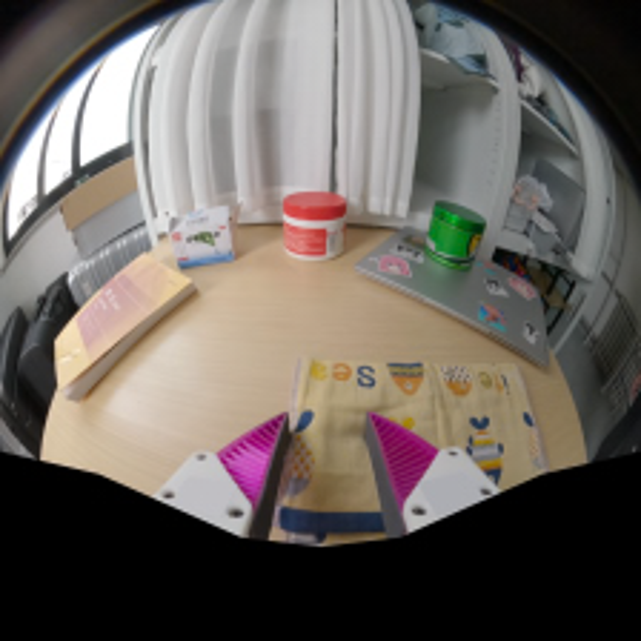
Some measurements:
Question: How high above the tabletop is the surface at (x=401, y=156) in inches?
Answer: 6.4

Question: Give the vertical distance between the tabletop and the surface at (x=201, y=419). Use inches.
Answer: 0.0

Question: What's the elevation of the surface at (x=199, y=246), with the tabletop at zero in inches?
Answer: 1.3

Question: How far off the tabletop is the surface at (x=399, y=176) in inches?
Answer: 4.9

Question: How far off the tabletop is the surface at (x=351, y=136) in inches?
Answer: 7.4

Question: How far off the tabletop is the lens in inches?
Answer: 7.7

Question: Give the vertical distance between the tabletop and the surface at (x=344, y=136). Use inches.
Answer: 7.4

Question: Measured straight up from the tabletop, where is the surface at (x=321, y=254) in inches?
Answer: 0.6

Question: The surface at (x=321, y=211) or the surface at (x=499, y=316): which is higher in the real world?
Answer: surface at (x=321, y=211)

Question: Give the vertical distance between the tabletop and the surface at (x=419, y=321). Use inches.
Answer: 0.0

